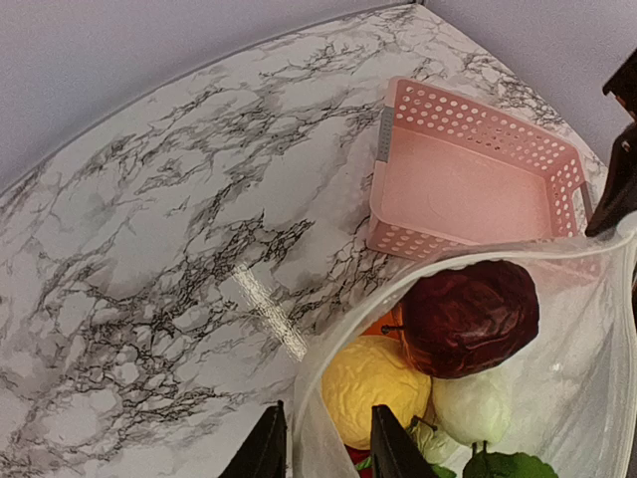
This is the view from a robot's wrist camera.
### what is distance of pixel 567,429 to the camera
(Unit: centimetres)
About 29.8 cm.

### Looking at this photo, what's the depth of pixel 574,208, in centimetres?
About 36.2 cm.

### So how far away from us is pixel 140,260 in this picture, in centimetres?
About 33.0 cm.

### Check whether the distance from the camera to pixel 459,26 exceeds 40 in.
No.

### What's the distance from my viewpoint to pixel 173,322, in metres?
About 0.310 m.

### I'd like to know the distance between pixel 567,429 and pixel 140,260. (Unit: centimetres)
About 54.6 cm.

